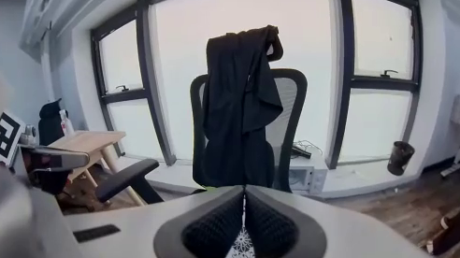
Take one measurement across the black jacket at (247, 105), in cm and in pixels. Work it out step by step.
Real size ≈ 31.6 cm
Edges: (204, 105), (282, 106)
Size in pixels = √((282 - 204)² + (106 - 105)²) = 78 px
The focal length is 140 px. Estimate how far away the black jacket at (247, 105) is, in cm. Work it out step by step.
Depth = focal length × real size / size in pixels = 140 × 31.6 / 78 = 56.7 cm
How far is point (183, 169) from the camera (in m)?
1.33
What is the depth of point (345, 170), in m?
1.08
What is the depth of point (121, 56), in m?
1.14
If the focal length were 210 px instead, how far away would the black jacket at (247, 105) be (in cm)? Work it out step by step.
Depth = focal length × real size / size in pixels = 210 × 31.6 / 78 = 85.1 cm
